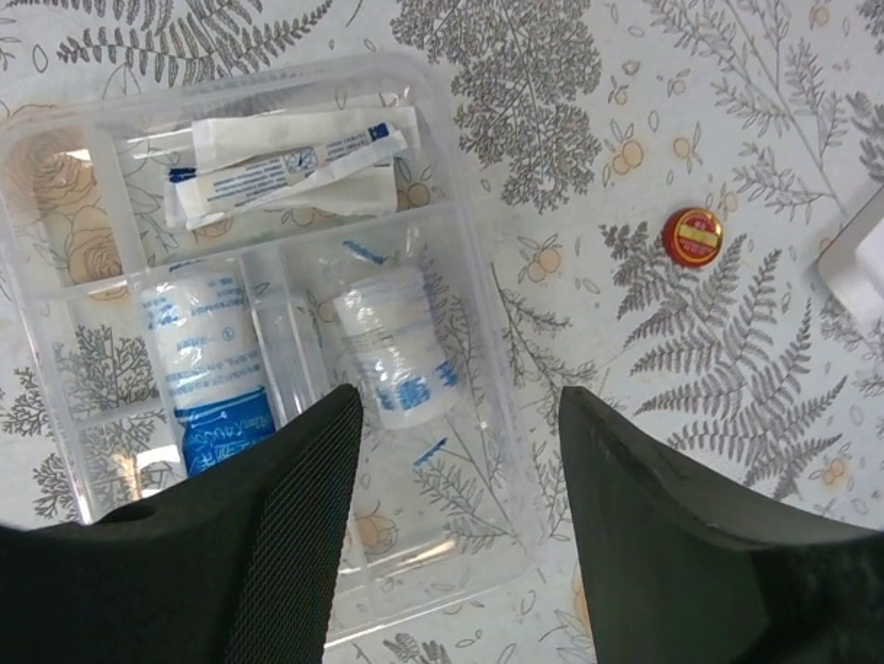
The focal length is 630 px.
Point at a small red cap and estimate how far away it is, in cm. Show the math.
Pixel: (690, 236)
Opposite edges: (672, 258), (715, 215)
Size in pixels = √((715 − 672)² + (258 − 215)²) = 61 px
Physical size ≈ 2.7 cm
Depth = focal length × physical size / size in pixels = 630 × 2.7 / 61 = 27.9 cm
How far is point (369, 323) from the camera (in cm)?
21.7
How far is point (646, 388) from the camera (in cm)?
27.8
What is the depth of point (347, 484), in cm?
13.4
